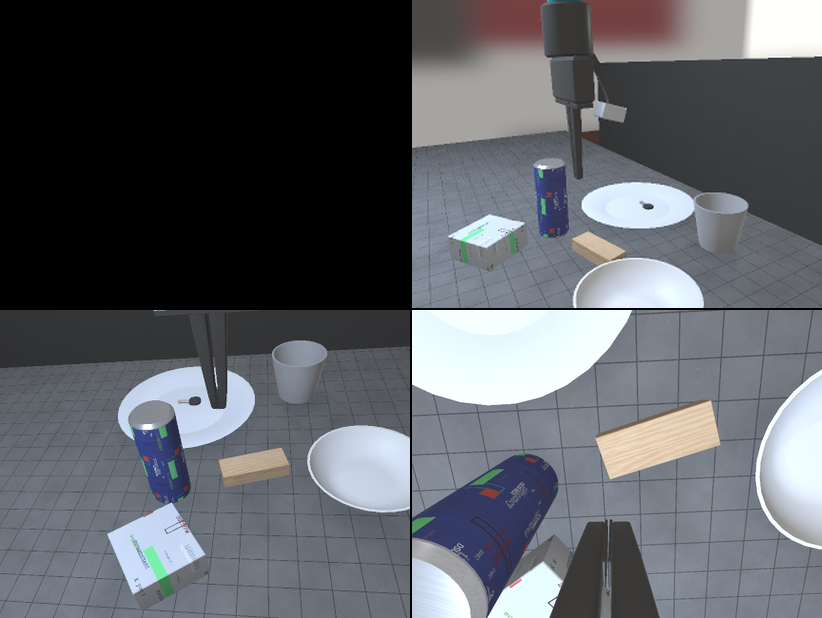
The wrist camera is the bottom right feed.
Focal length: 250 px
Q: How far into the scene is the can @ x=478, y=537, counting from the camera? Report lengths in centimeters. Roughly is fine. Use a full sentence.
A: Looking through the camera, the can @ x=478, y=537 is about 10 centimeters away.
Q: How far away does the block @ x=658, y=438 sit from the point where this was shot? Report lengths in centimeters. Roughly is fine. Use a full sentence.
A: The depth of the block @ x=658, y=438 is 19 centimeters.
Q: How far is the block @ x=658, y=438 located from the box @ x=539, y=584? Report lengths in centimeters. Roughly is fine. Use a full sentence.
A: The vector from the block @ x=658, y=438 to the box @ x=539, y=584 has a length of 15 centimeters.
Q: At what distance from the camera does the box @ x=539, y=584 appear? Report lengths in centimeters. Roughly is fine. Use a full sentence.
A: Along the camera's viewing axis, the box @ x=539, y=584 is 20 centimeters out.
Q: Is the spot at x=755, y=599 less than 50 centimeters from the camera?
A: yes
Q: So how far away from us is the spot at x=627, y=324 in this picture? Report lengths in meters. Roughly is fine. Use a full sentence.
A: The camera sees the spot at x=627, y=324 at a depth of 0.19 meters.
